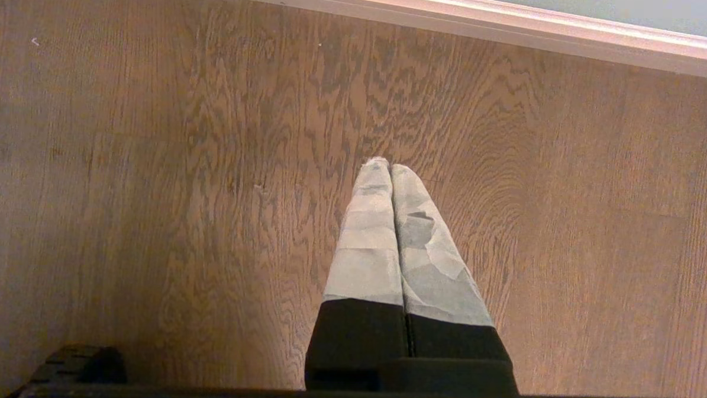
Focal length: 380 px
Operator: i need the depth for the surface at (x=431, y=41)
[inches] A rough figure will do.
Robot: around 22 inches
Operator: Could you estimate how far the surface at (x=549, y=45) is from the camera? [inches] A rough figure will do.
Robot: around 21 inches
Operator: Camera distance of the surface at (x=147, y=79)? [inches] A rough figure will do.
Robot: around 21 inches
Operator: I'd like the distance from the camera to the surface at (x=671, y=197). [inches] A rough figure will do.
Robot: around 23 inches
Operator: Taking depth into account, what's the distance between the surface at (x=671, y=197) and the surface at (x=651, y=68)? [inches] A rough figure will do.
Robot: around 8 inches
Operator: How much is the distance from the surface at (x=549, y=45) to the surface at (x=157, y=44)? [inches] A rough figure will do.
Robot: around 22 inches
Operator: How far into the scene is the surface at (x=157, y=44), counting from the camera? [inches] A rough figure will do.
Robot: around 21 inches
